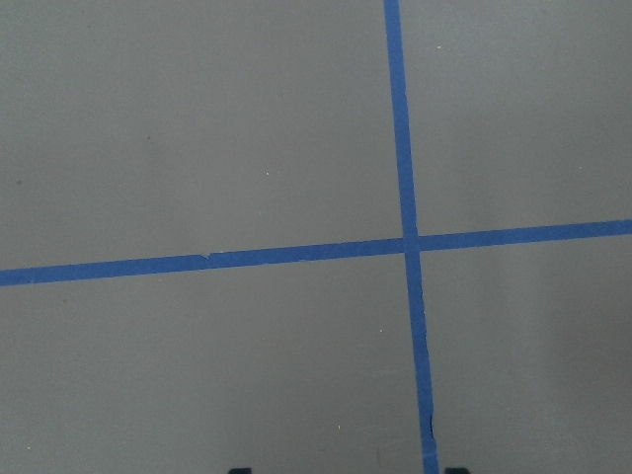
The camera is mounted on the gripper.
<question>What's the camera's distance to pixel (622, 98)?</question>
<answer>roughly 12.3 inches</answer>
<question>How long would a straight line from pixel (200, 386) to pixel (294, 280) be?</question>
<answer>roughly 3.6 inches</answer>
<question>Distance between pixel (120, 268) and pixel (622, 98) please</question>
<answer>roughly 14.0 inches</answer>
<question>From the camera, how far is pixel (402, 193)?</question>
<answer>roughly 12.0 inches</answer>
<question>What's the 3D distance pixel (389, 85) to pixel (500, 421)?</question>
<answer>roughly 9.3 inches</answer>
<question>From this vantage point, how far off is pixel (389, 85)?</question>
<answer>roughly 12.0 inches</answer>
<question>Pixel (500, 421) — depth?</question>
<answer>roughly 12.0 inches</answer>
